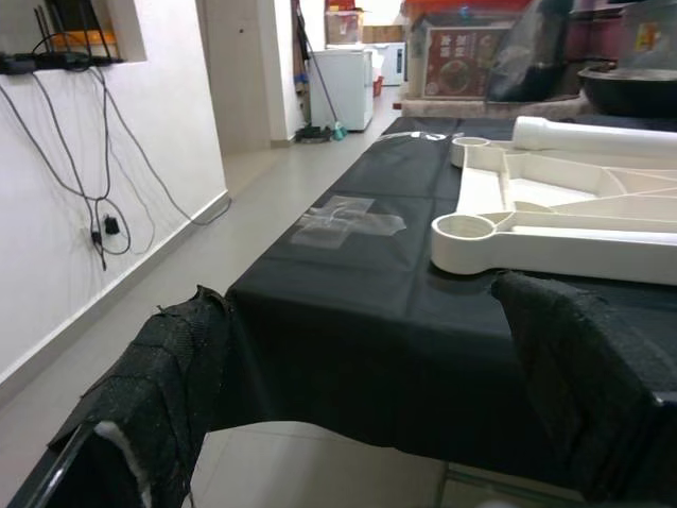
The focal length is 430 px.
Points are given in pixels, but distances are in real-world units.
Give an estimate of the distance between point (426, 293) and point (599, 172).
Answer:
333 mm
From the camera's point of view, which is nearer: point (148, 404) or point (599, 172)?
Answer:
point (148, 404)
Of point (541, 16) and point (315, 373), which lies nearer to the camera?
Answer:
point (315, 373)
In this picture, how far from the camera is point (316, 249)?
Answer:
417 mm
